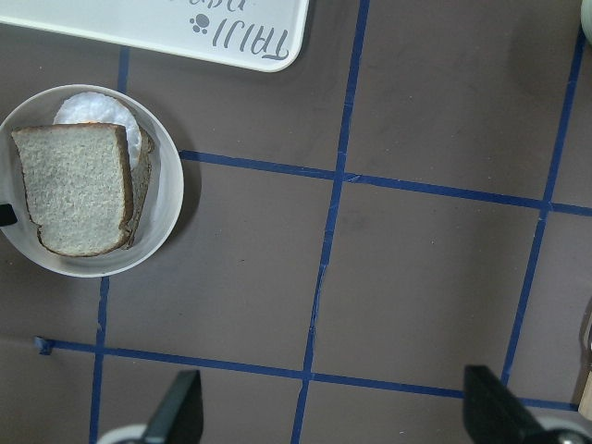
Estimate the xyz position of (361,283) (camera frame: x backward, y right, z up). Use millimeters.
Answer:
(-499, 73, -71)

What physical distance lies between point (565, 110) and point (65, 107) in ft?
1.757

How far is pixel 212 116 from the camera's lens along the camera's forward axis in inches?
18.42

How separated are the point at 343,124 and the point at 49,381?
45.8 cm

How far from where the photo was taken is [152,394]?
0.515 meters

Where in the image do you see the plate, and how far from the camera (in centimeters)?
[168, 185], 46.8 centimeters

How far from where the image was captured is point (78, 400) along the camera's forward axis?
0.515 m

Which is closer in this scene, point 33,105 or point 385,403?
point 33,105

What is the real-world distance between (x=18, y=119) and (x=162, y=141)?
0.481ft

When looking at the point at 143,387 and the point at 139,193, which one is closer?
the point at 139,193

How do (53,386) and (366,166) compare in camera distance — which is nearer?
(366,166)

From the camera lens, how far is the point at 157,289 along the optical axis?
19.54 inches

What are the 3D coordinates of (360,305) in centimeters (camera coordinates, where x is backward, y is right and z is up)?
(-50.3, 7.3, -9.8)

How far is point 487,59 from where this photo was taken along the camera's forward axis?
1.518 feet

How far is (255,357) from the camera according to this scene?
0.510 m

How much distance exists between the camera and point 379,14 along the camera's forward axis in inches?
17.87

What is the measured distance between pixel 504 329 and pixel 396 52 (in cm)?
34.4

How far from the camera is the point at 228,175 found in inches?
18.82
